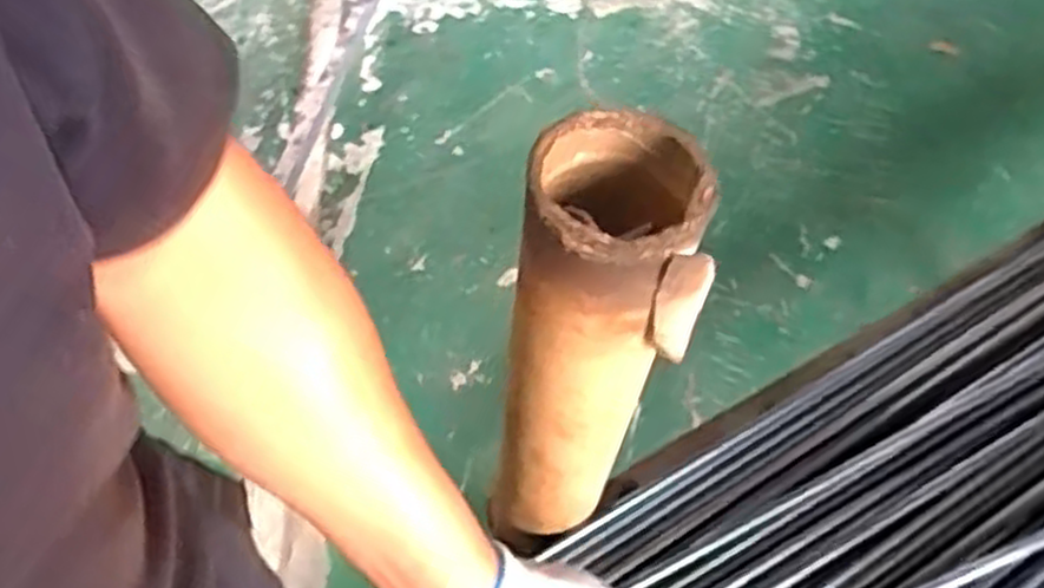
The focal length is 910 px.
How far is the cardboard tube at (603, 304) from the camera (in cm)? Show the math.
Endpoints: (624, 108), (574, 530)
True span: about 26.4 cm
Span in the image = sqrt((624 - 574)^2 + (530 - 108)^2) = 425 px
Distance from the camera = focal length * true span / span in the image = 910 * 26.4 / 425 = 56.5 cm
